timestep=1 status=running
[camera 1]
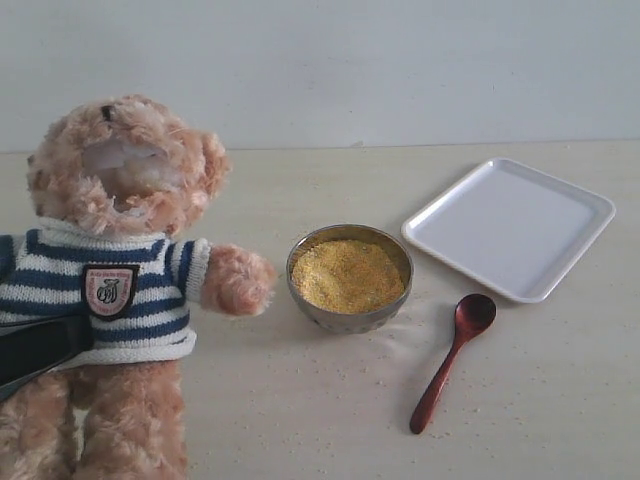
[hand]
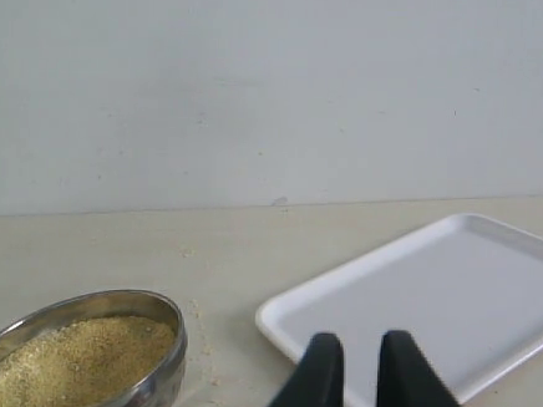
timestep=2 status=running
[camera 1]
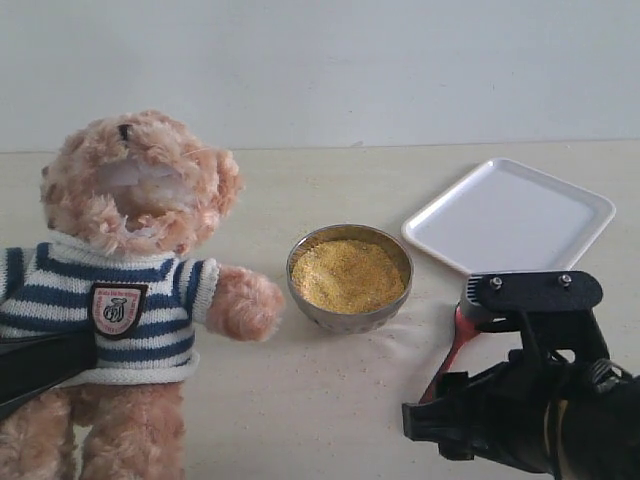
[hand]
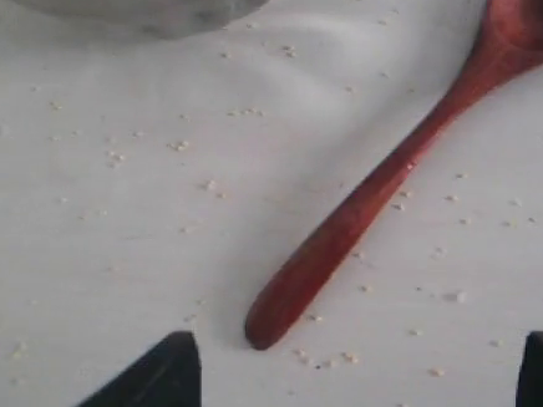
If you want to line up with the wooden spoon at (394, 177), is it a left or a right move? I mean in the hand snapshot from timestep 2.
Right, no doubt.
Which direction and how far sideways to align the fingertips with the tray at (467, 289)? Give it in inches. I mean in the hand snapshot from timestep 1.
Should be 3.6 in right.
